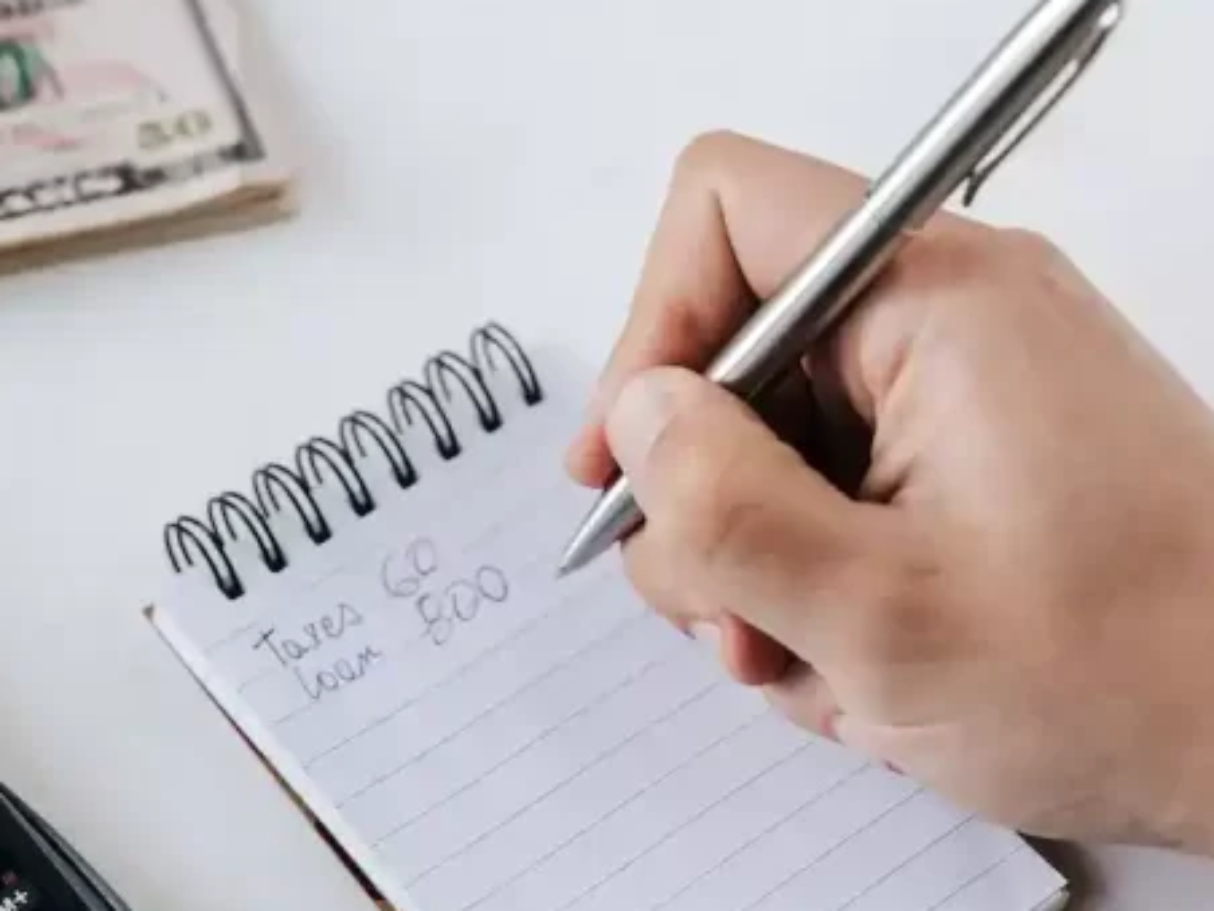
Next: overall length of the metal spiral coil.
6.3 cm

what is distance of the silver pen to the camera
46.8 cm

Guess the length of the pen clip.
3.5 cm

